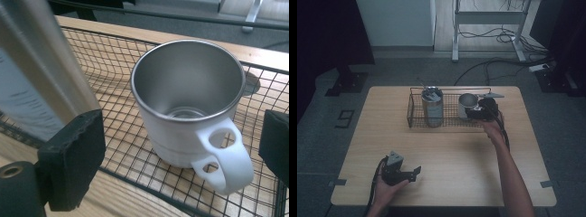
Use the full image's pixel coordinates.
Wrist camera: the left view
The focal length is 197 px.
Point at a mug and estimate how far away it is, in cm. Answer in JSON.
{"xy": [186, 104], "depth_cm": 23.8}
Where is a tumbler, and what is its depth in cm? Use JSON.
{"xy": [23, 68], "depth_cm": 14.9}
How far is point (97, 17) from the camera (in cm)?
170.1
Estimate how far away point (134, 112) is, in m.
0.260
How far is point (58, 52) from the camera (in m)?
0.169
